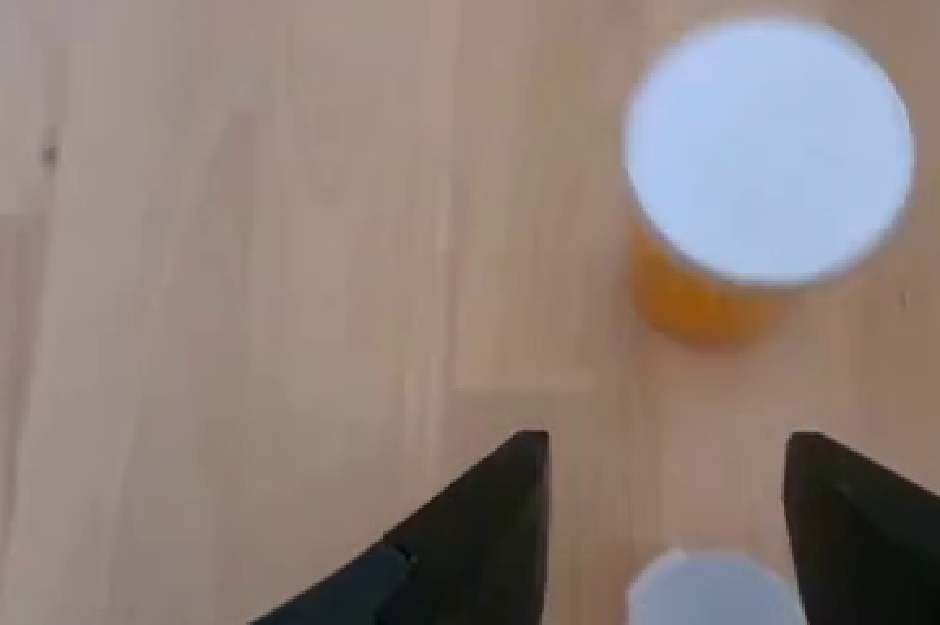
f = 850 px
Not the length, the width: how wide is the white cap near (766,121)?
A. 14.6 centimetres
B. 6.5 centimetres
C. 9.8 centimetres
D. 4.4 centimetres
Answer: D.
